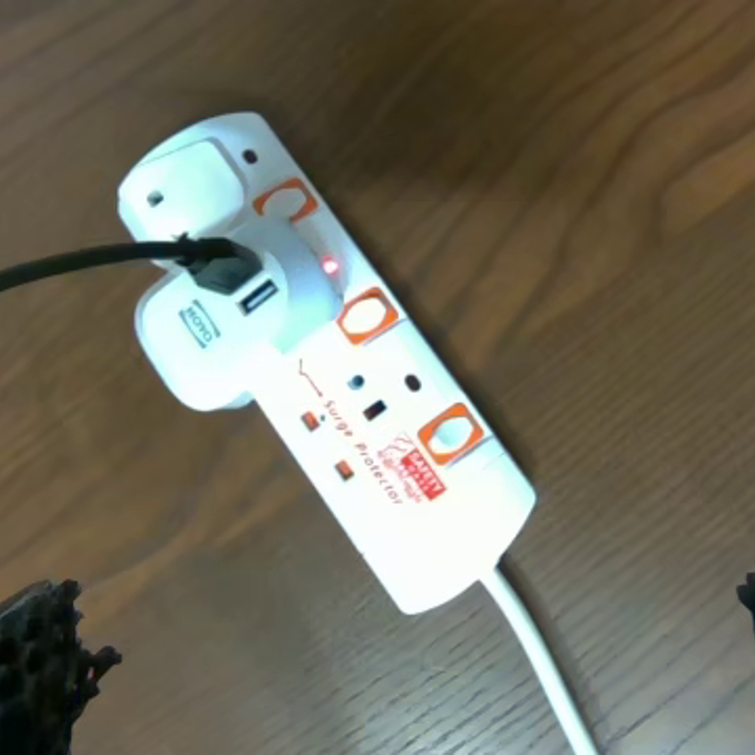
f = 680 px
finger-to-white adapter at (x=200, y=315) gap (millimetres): 159
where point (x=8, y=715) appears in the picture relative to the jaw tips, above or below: below
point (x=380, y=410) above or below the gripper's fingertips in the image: above
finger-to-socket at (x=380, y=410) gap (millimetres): 160
